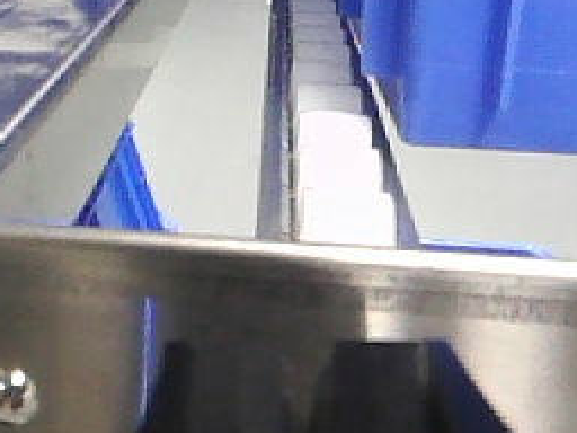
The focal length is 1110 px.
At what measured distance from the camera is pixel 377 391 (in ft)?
0.339

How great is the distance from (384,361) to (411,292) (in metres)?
0.079

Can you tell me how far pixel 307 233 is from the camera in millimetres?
255

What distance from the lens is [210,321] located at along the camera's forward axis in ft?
0.597

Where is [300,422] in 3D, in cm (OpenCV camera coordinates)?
(0.1, 1.8, 10.0)

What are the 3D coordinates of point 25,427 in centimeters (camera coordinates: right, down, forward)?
(-4.2, 3.4, 18.4)

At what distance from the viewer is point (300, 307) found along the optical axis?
18.4 cm

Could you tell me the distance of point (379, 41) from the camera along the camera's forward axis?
32.5 centimetres

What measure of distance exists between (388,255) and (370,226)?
0.088 metres

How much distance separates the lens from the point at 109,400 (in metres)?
0.186

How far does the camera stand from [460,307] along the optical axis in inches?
7.31

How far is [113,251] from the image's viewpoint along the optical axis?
0.586 ft

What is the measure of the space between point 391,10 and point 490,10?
0.118ft

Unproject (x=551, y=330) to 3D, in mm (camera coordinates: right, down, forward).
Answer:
(43, 19, 186)

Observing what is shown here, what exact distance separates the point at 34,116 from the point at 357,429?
0.728 ft

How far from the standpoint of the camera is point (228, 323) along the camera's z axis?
0.183m
